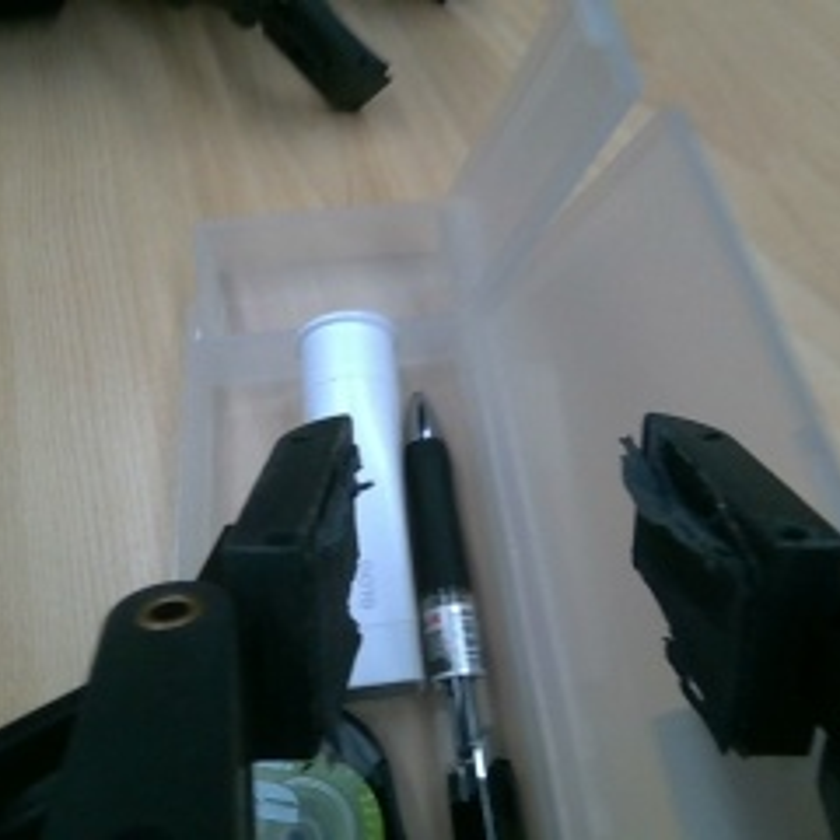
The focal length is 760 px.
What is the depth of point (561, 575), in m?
0.181
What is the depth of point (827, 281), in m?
0.227
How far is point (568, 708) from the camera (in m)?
0.165
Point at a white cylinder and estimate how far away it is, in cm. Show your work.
Pixel: (348, 369)
Edges: (343, 312), (375, 685)
Span in pixels = √((375 − 343)² + (685 − 312)²) = 374 px
Real span ≈ 9.1 cm
Depth = focal length × real span / span in pixels = 760 × 9.1 / 374 = 18.5 cm
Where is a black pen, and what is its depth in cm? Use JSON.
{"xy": [435, 526], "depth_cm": 17.4}
